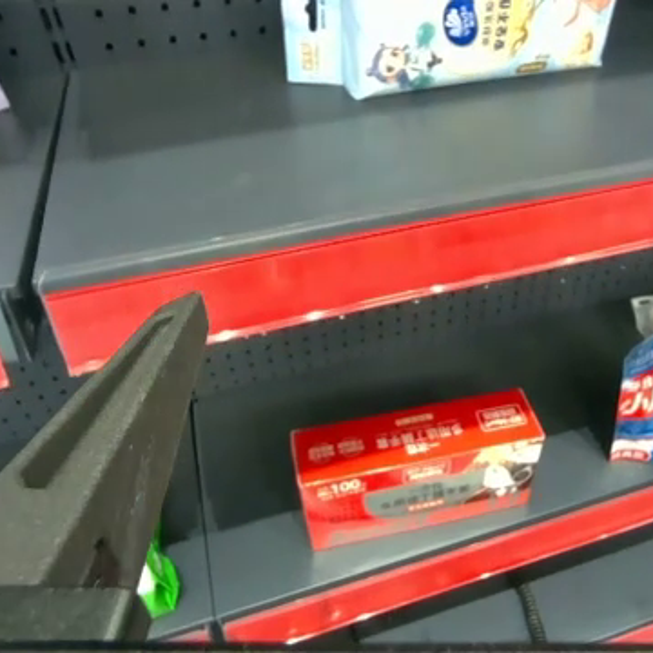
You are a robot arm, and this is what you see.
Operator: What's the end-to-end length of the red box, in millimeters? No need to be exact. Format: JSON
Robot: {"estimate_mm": 239}
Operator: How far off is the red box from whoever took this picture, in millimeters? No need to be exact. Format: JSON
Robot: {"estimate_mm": 558}
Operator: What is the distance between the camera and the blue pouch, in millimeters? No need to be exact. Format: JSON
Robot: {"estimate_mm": 627}
